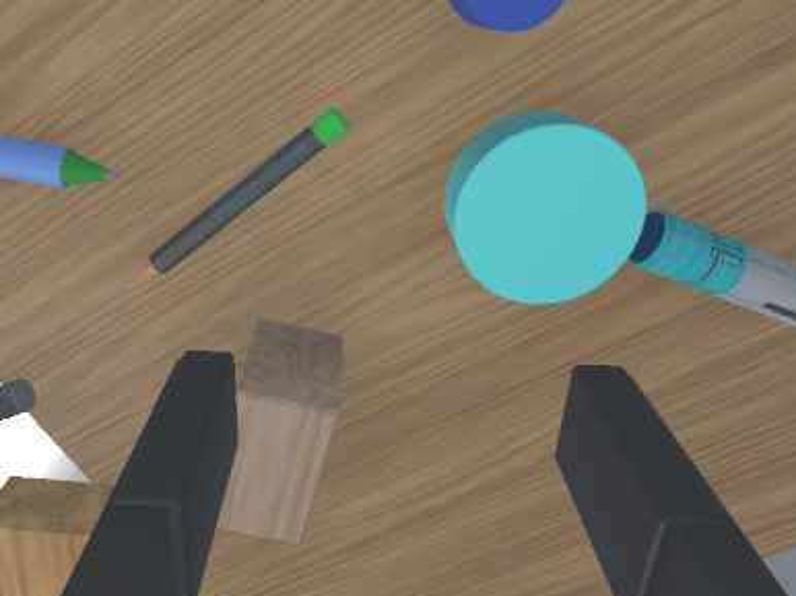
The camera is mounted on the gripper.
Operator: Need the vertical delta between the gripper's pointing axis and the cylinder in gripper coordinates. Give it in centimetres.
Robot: up 1.6 centimeters
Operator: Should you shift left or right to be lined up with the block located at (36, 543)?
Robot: left
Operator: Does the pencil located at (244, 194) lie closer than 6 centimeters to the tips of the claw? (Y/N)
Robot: N
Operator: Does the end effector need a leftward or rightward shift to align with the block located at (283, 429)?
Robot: left
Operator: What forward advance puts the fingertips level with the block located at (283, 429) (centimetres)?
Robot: 4.8 centimeters
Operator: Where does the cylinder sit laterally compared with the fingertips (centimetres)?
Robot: right 4.5 centimeters
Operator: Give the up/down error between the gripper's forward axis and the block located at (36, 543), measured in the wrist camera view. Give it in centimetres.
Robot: down 11.1 centimeters
